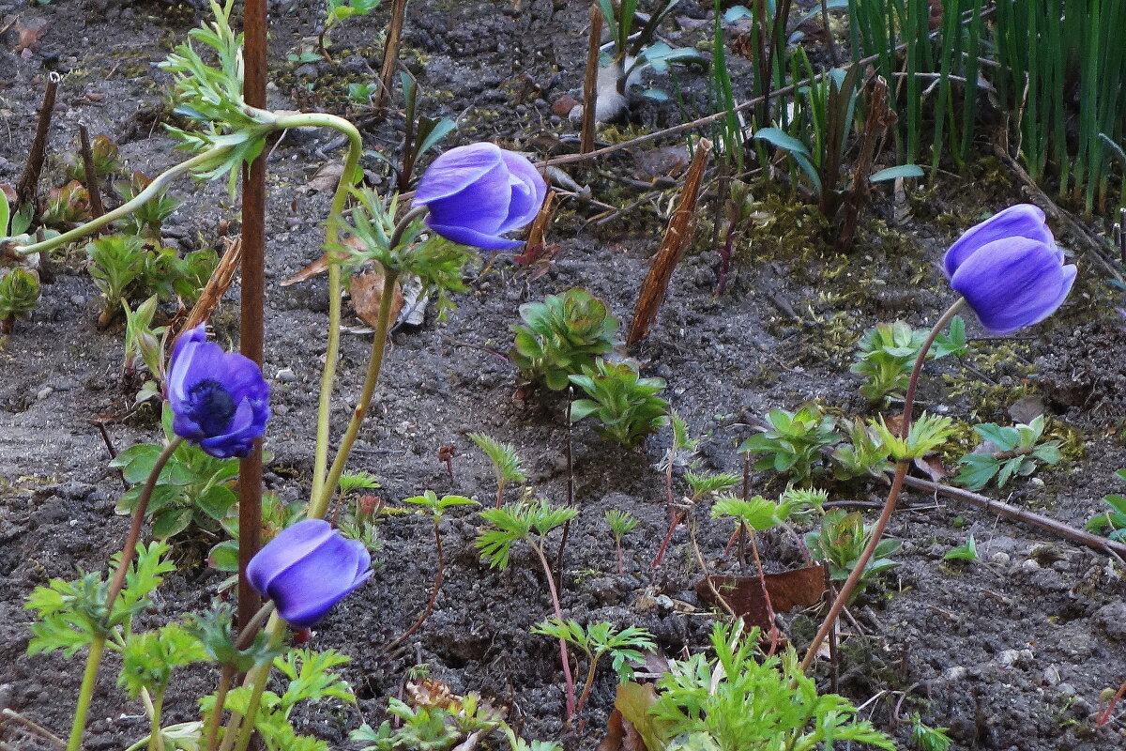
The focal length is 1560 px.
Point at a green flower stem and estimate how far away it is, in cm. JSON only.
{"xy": [333, 282], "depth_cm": 59.6}
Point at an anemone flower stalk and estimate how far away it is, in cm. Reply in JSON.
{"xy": [1001, 302], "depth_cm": 59.6}
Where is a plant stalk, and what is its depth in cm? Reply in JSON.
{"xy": [891, 493], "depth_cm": 59.8}
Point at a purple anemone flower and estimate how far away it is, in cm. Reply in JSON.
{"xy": [215, 396], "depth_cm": 53.5}
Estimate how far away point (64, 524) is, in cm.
81.7
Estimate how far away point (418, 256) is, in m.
0.54
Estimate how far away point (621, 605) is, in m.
0.78
